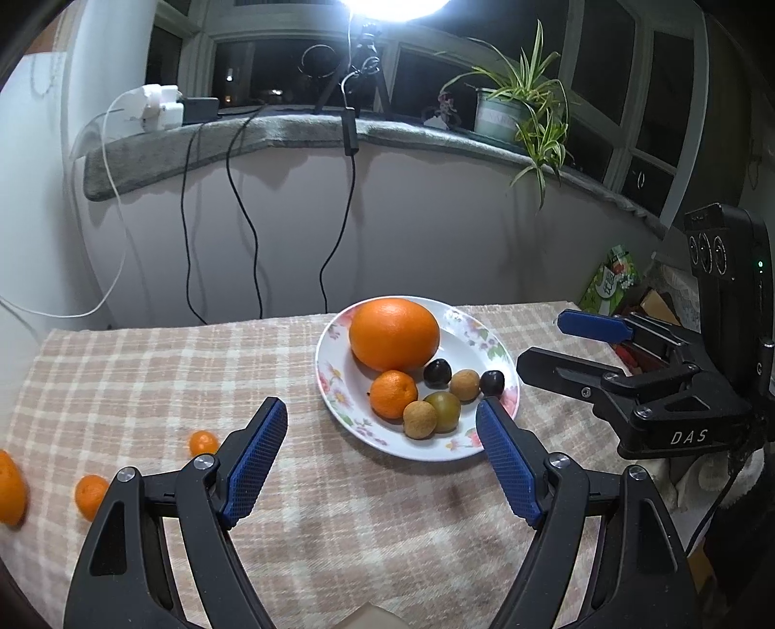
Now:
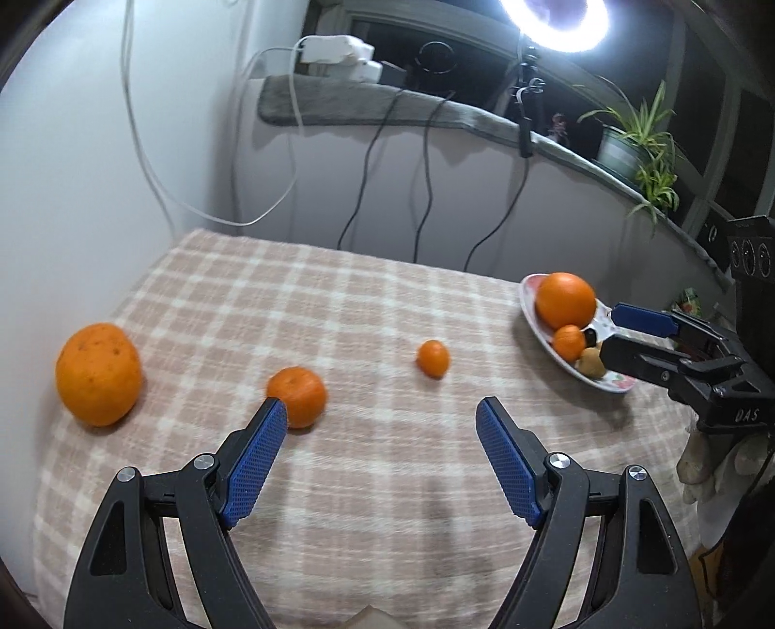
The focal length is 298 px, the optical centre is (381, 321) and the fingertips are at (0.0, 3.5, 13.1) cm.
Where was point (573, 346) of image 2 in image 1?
[394, 401]
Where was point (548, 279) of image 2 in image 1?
[358, 315]
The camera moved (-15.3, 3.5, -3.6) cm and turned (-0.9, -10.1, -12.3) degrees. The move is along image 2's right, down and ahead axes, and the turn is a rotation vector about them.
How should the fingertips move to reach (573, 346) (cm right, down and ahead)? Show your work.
Same point in image 1: (394, 401)
Lens distortion: too large to triangulate
Depth by eye: about 24.4 cm
Right of the camera: about 18.5 cm
Down from the camera: about 2.4 cm
From the fingertips = (right, down, depth) - fingertips = (18.5, 2.4, 24.4) - (0.0, 3.5, 13.1) = (18.5, -1.1, 11.3) cm
If I closed now, would that point be between the fingertips? no
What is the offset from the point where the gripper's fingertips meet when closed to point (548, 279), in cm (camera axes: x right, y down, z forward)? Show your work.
Same point in image 1: (358, 315)
Lens distortion: too large to triangulate
Depth by eye: about 28.0 cm
Right of the camera: about 17.8 cm
Down from the camera: about -4.4 cm
From the fingertips = (right, down, depth) - fingertips = (17.8, -4.4, 28.0) - (0.0, 3.5, 13.1) = (17.8, -7.9, 14.9) cm
If I closed now, would that point be between the fingertips? no
